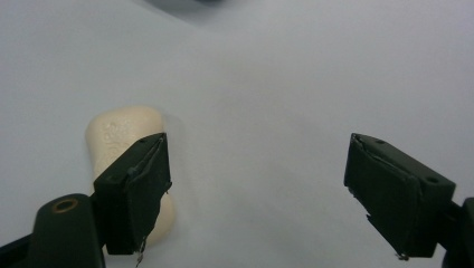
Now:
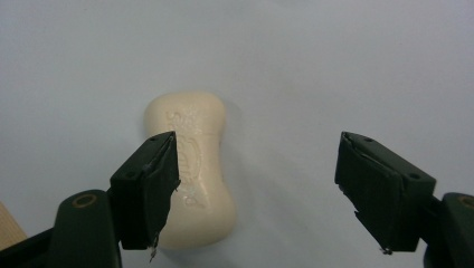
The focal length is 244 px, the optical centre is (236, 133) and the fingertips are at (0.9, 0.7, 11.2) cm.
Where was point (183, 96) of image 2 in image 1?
[121, 109]
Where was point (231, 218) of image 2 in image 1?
[169, 219]
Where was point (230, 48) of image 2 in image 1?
[171, 71]
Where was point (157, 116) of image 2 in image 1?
[96, 129]
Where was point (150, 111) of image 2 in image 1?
[90, 127]
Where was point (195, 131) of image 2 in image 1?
[129, 136]
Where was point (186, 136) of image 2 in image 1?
[120, 142]
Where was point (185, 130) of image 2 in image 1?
[119, 136]
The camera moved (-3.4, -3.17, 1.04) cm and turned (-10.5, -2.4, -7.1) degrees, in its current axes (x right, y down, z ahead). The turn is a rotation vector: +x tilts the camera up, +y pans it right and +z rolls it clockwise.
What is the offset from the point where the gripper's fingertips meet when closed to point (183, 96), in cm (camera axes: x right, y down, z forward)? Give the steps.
Match in image 1: (121, 109)
Lens distortion: small
With the camera's turn undone = (121, 109) rotated by (10.5, 2.4, 7.1) degrees = (136, 50)
Disparity in x = 136 - 183 = -47 px
Pixels from centre = 136 - 236 = -100 px
Depth = (focal length · move right - pixels from centre · move ahead) / disparity = (244 · (-3.4) - (-100) · 1.04) / (-47) = (-829.6 - (-104)) / (-47) = -725.6 / (-47) = 15.4 cm
Right of the camera = (x - centre x) · depth / focal length = (183 - 236) · 15.4 / 244 = -3.3 cm
Down from the camera = (y - centre y) · depth / focal length = (96 - 133) · 15.4 / 244 = -2.3 cm
From the fingertips = (right, down, depth) - fingertips = (-3.3, -2.3, 15.4) - (0.9, 0.7, 11.2) = (-4.2, -3.0, 4.2) cm
Between the fingers? no
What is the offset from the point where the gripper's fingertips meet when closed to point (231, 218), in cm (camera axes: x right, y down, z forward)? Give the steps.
Match in image 1: (169, 219)
Lens distortion: small
With the camera's turn undone = (169, 219) rotated by (10.5, 2.4, 7.1) degrees = (176, 163)
Disparity in x = 176 - 231 = -55 px
Pixels from centre = 176 - 236 = -60 px
Depth = (focal length · move right - pixels from centre · move ahead) / disparity = (244 · (-3.4) - (-60) · 1.04) / (-55) = (-829.6 - (-62.4)) / (-55) = -767.2 / (-55) = 13.9 cm
Right of the camera = (x - centre x) · depth / focal length = (231 - 236) · 13.9 / 244 = -0.3 cm
Down from the camera = (y - centre y) · depth / focal length = (218 - 133) · 13.9 / 244 = 4.8 cm
From the fingertips = (right, down, depth) - fingertips = (-0.3, 4.8, 13.9) - (0.9, 0.7, 11.2) = (-1.2, 4.1, 2.7) cm
Between the fingers? no
